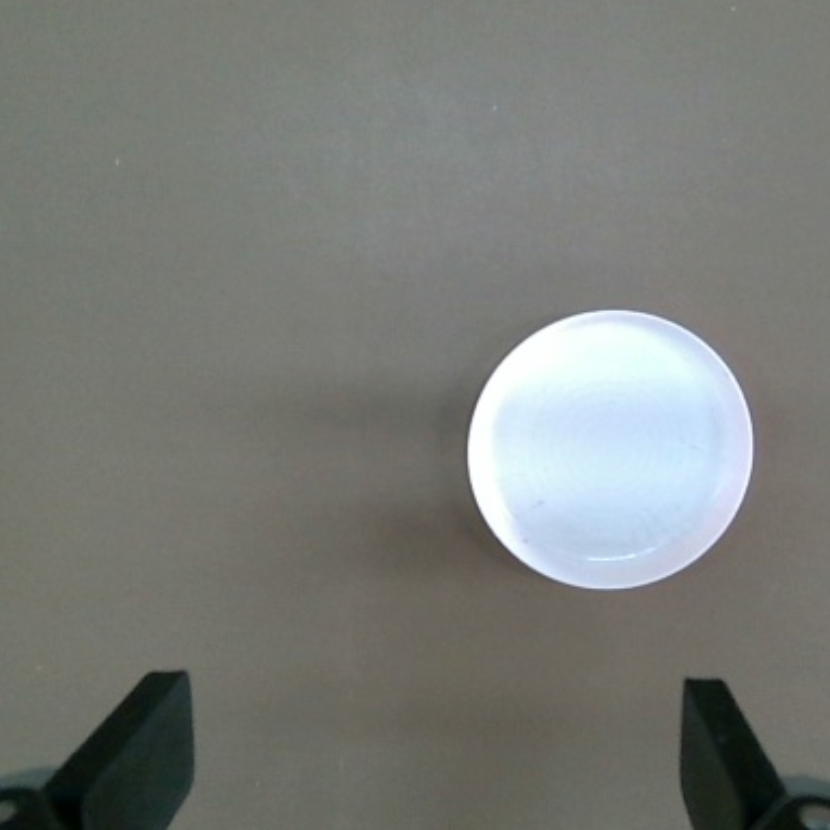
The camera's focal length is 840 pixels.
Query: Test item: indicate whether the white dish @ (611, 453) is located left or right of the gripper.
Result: Right.
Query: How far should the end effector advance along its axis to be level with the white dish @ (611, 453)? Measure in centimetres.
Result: Roughly 39.0 centimetres.
